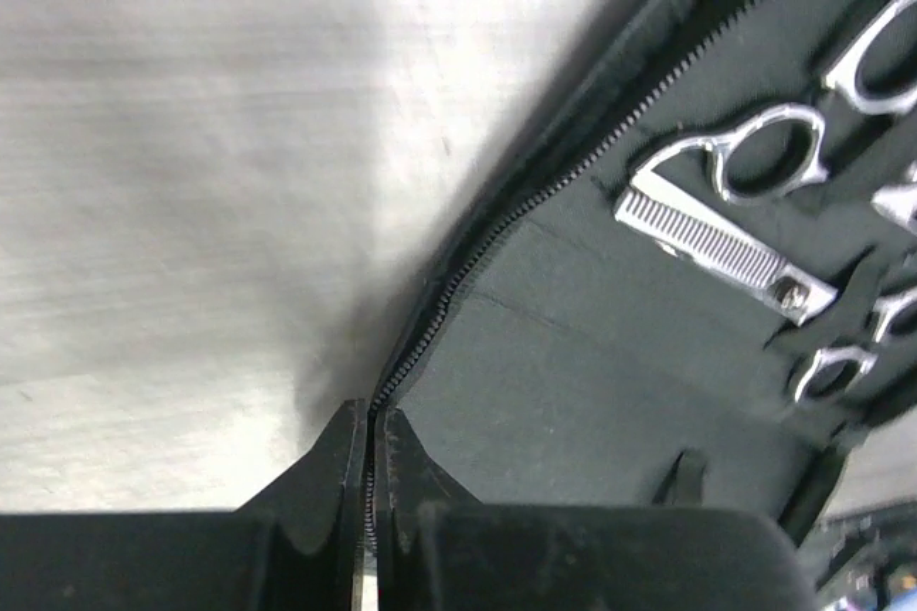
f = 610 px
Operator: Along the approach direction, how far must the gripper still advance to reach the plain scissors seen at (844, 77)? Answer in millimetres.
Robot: I'd say 55 millimetres.
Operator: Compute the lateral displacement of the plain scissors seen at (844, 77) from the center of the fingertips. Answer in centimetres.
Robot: I'd say 11.2 centimetres to the right.
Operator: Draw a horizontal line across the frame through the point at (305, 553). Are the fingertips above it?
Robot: Yes.
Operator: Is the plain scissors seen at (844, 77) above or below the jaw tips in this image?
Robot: In the image, the plain scissors seen at (844, 77) is above the jaw tips.
